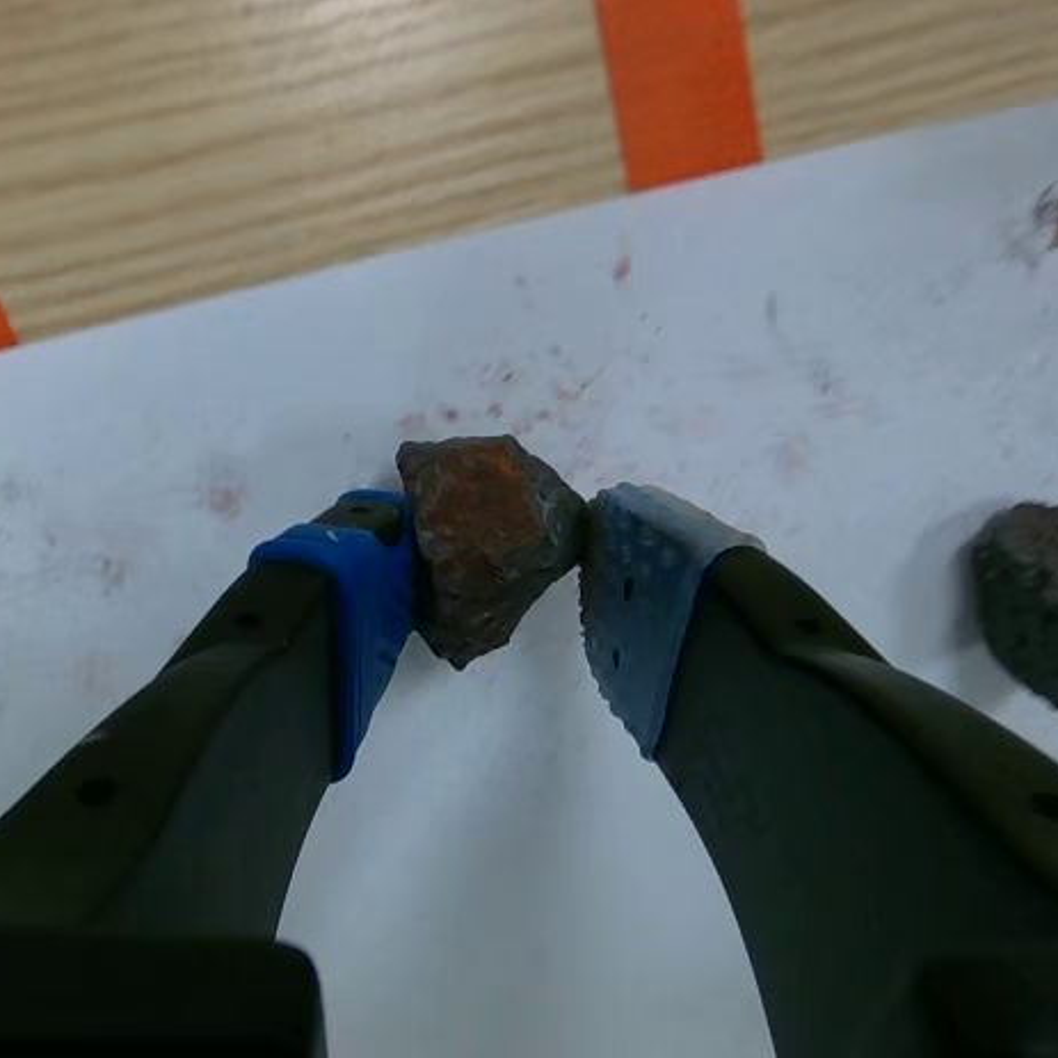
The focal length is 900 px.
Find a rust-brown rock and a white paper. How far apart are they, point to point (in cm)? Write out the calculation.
Rust-brown rock: pixel (471, 538), depth ≈ 12.4 cm
White paper: pixel (21, 556), depth ≈ 11.7 cm
Gap in the image plane ≈ 5.9 cm
Depth gap = 12.4 - 11.7 = 0.7 cm
Total distance = √(gap in the image plane² + depth gap²) = √(5.9² + 0.7²) = 5.9 cm
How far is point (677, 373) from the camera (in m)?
0.126
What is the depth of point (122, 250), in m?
0.112
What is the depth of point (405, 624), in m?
0.134
